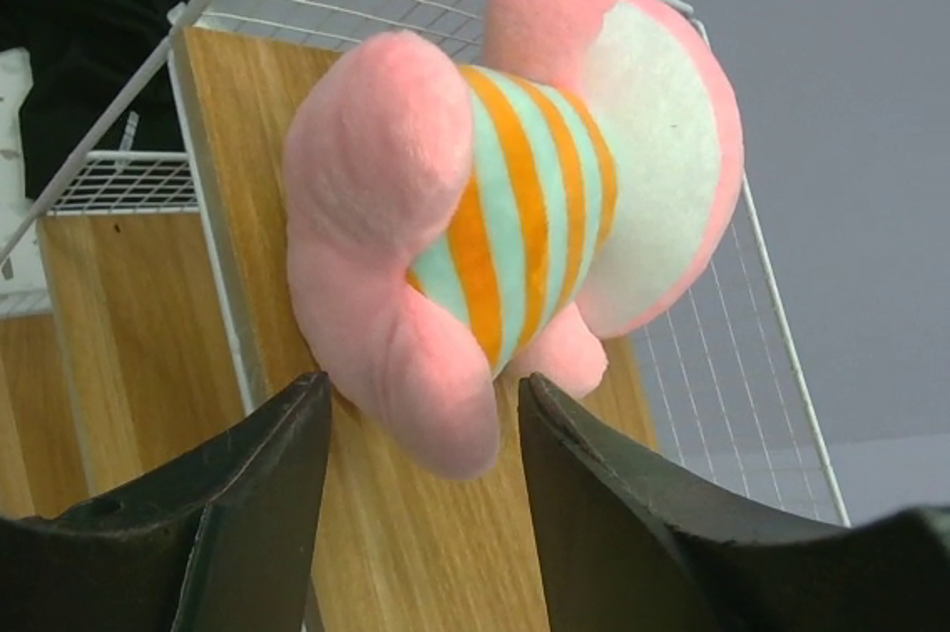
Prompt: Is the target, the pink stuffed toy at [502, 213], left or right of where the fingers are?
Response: Right for the pink stuffed toy at [502, 213].

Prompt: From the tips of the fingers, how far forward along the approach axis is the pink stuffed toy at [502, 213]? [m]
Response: About 0.028 m along the axis.

